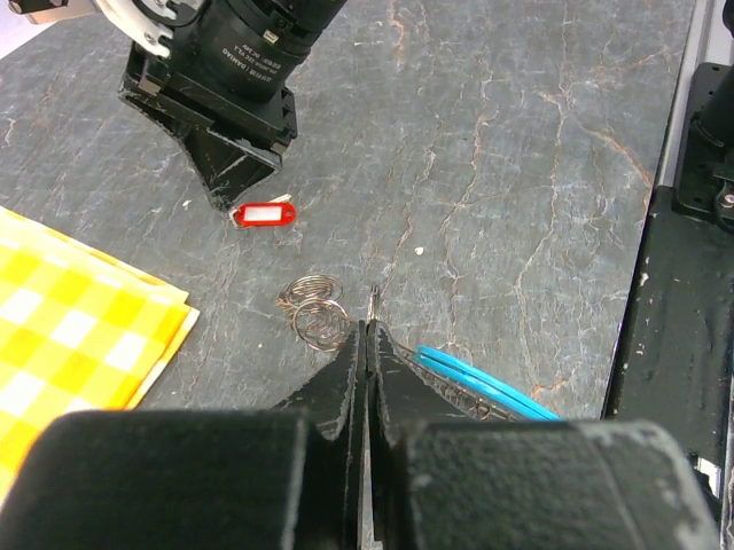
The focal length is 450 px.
### For the next grasp on the red-tagged key, shift left or shift right? Reply in plain English.
For the red-tagged key, it's left.

### What's the forward offset of the red-tagged key from the fingertips along the tool axis? Reply in plain English.
19.1 centimeters along the approach axis.

